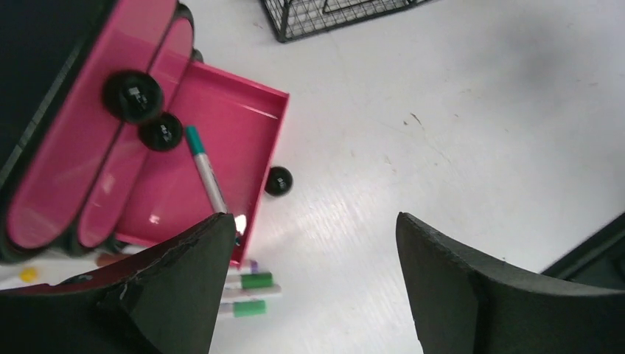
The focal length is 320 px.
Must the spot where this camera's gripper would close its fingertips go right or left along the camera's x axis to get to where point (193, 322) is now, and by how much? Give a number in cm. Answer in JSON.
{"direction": "left", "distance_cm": 3.8}

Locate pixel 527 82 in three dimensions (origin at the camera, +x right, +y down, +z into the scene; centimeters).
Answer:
(28.4, -13.2, 42.8)

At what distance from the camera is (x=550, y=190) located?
0.403 metres

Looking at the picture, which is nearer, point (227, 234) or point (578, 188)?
point (227, 234)

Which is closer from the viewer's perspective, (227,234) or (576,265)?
(227,234)

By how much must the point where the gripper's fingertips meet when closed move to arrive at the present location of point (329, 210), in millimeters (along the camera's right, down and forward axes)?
(14, 14, 193)

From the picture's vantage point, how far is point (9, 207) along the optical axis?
137 millimetres

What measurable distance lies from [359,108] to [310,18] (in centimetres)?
12.3

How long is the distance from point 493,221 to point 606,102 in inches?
10.50

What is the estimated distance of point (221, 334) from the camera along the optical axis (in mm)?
299

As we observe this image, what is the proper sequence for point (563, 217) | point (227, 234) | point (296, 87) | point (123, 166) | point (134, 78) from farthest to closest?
1. point (563, 217)
2. point (296, 87)
3. point (123, 166)
4. point (134, 78)
5. point (227, 234)

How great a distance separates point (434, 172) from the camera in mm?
375

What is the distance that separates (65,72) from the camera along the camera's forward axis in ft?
0.469

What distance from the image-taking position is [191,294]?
0.332 ft

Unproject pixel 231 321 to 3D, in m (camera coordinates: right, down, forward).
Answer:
(-0.081, 0.134, 0.302)

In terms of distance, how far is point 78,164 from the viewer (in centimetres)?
17.0

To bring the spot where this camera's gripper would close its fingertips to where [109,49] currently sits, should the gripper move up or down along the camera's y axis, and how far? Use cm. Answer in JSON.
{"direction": "up", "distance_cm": 8.5}

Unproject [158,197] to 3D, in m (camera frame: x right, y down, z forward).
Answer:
(-0.150, 0.016, 0.300)

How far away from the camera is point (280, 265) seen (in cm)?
32.2

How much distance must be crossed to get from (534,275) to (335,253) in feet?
0.876

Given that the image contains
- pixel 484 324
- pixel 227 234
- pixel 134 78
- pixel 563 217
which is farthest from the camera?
pixel 563 217

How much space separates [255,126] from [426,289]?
26.4 cm

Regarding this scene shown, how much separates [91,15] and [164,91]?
0.303ft

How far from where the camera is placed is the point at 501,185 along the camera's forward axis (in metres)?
0.390

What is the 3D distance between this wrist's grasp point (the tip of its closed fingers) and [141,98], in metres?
0.115

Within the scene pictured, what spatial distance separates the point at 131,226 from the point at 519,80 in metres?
0.494
